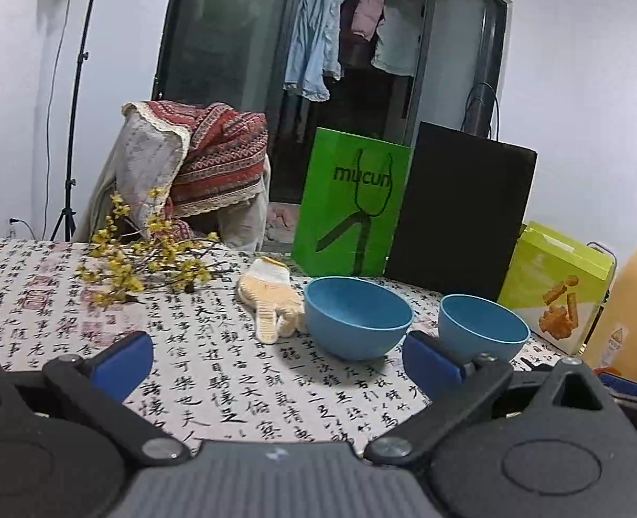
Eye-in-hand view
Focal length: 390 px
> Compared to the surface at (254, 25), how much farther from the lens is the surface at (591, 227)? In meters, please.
About 0.32 metres.
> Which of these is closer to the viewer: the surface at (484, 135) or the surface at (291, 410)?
The surface at (291, 410).
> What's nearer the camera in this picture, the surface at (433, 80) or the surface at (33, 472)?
The surface at (33, 472).
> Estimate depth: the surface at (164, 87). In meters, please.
About 1.78 metres.
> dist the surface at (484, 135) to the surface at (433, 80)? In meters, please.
About 0.62 metres.
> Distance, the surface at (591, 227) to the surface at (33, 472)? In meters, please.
About 2.88 metres.
